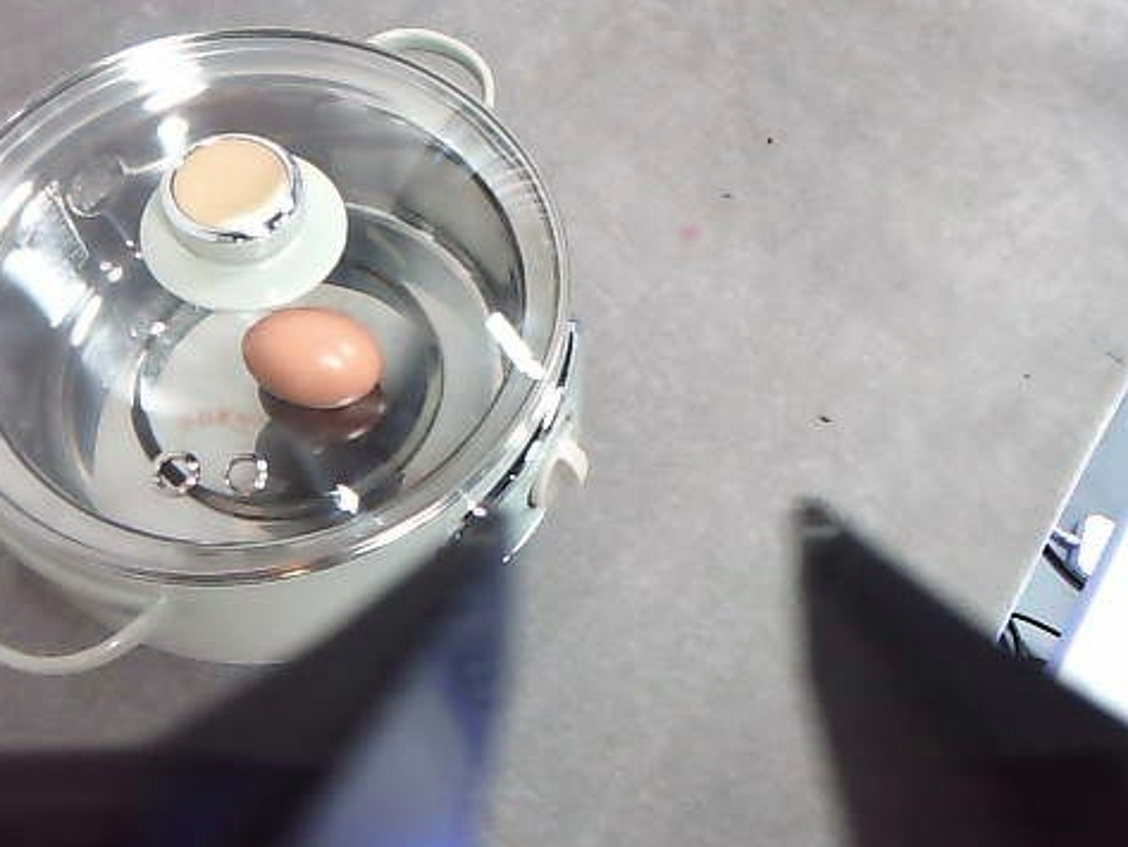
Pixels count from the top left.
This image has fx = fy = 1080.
Q: Pushed sideways the short way to the frame's border, which border does the lid hit, left or right?
A: Left.
Q: Is it false that the lid is bigger than the egg at pixel (313, 359) in real life?
A: No.
Q: Which would need the smaller protective sleeve, the lid or the egg at pixel (313, 359)?
A: The egg.
Q: Which way should the lid slide to reach the farther side edge of the photo, right or left?
A: Right.
Q: In standard image coordinates, is the x value of the egg at pixel (313, 359) less than half the image width?
A: Yes.
